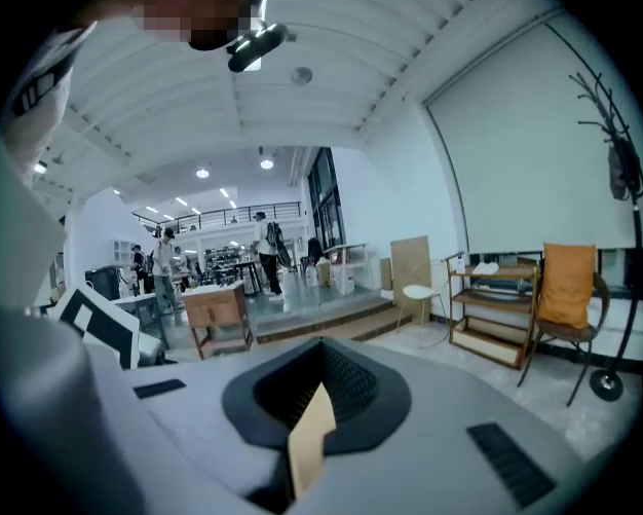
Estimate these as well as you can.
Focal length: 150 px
(1) What's the camera's distance to pixel (269, 125)?
Solution: 1.74 meters
(2) I want to know how far pixel (417, 141) is from the camera.
Solution: 1.34 meters
(3) Report the depth value at pixel (193, 226).
Solution: 4.20 meters
(4) How do pixel (244, 138) and pixel (361, 276) compare, which is closer to the camera?
Solution: Pixel (244, 138)
(5) Let me know the depth of pixel (268, 187).
Solution: 4.69 meters
(6) Looking at this photo, what's the depth of pixel (316, 297)?
Solution: 2.39 meters
